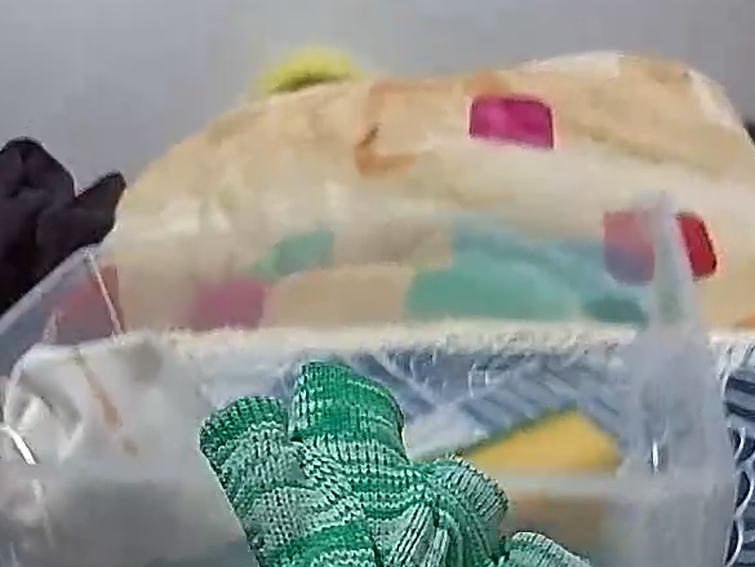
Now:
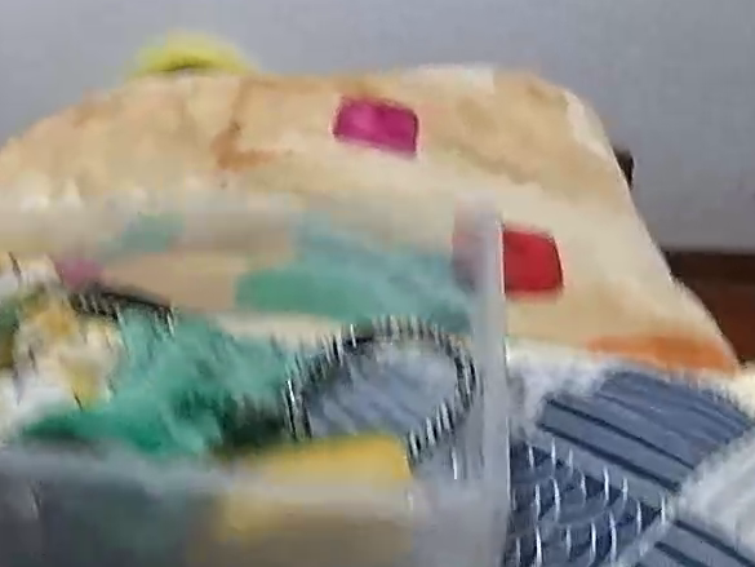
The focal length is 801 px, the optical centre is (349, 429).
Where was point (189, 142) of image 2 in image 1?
[328, 153]
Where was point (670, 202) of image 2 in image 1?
out of view
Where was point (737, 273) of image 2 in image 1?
out of view
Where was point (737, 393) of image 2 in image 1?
out of view
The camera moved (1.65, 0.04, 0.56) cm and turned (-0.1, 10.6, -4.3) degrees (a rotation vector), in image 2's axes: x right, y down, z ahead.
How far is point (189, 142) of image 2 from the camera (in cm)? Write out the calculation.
Match in image 1: (328, 153)
Lens distortion: too large to triangulate
Estimated depth ≈ 75.0 cm
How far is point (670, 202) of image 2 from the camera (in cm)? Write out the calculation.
Match in image 1: out of view, so can't triangulate
Estimated depth ≈ 163.2 cm
